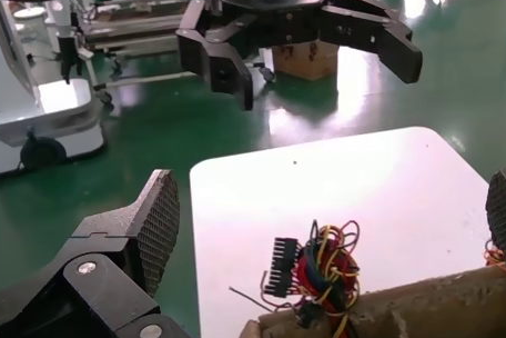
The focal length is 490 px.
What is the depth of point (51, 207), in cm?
198.2
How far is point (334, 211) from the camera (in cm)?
85.5
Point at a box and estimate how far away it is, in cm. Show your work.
Pixel: (306, 60)
Edge pixels: (273, 60), (336, 60)
Size in the image = 336 - 273 = 63 px
Real size ≈ 38.3 cm
Depth = focal length × real size / size in the image = 490 × 38.3 / 63 = 297.9 cm
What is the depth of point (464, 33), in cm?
326.0
